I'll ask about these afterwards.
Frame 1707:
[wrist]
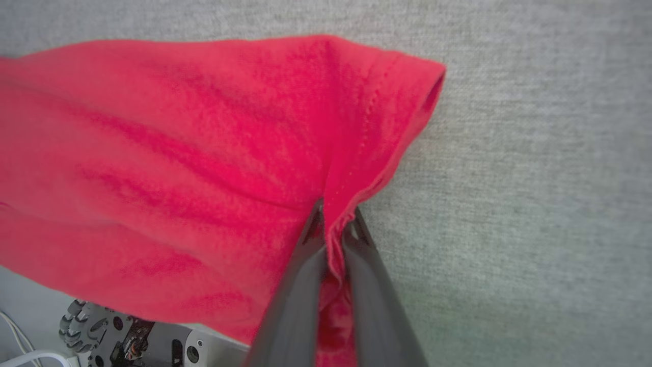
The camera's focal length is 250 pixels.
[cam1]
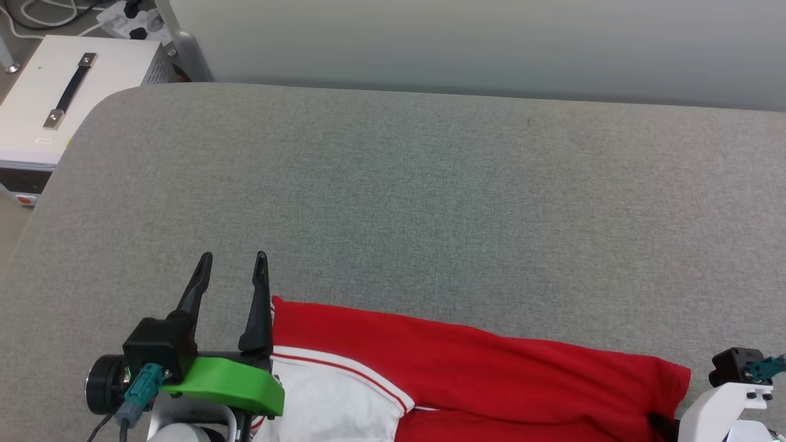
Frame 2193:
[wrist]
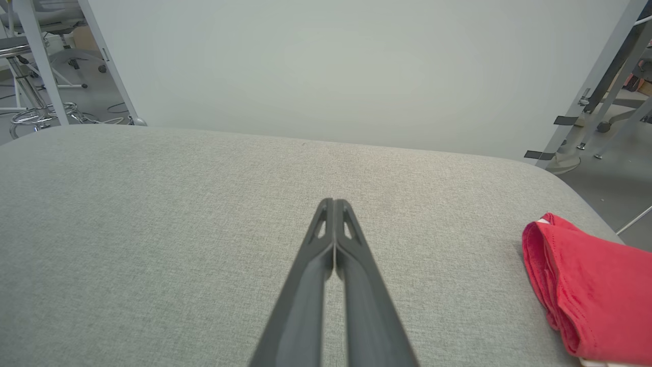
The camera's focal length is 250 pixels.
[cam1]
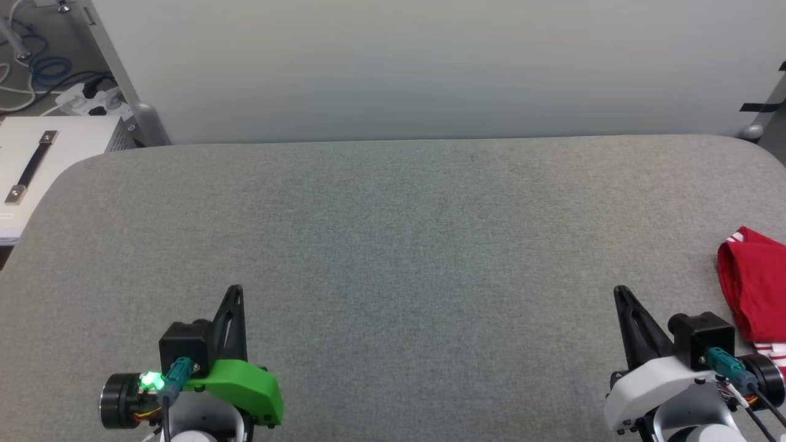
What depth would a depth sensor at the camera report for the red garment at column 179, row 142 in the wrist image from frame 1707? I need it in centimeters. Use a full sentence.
The camera's distance to the red garment at column 179, row 142 in the wrist image from frame 1707 comes out to 10.4 cm.

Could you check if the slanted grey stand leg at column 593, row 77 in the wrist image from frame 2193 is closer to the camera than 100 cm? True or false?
True

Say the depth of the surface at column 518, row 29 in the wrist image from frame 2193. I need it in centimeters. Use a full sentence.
The surface at column 518, row 29 in the wrist image from frame 2193 has a depth from the camera of 46.3 cm.

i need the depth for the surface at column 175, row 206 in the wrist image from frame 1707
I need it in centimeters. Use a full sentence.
Measured from the camera, the surface at column 175, row 206 in the wrist image from frame 1707 is 10.9 cm away.

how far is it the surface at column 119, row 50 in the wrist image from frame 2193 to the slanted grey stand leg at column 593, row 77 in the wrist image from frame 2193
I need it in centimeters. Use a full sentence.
The direct distance between the surface at column 119, row 50 in the wrist image from frame 2193 and the slanted grey stand leg at column 593, row 77 in the wrist image from frame 2193 works out to 115.4 cm.

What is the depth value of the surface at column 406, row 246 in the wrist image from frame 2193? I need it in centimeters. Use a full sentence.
The image puts the surface at column 406, row 246 in the wrist image from frame 2193 at a depth of 27.0 cm.

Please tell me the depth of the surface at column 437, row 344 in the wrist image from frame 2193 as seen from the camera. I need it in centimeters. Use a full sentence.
From where the picture was taken, the surface at column 437, row 344 in the wrist image from frame 2193 is about 19.9 cm away.

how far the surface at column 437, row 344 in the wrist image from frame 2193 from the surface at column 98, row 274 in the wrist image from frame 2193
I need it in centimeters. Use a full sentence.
From the surface at column 437, row 344 in the wrist image from frame 2193 to the surface at column 98, row 274 in the wrist image from frame 2193 it is 31.6 cm.

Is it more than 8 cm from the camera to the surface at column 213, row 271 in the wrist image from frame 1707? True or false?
True

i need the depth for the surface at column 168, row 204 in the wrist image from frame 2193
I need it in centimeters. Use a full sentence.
The surface at column 168, row 204 in the wrist image from frame 2193 lies at roughly 30.9 cm from the camera.

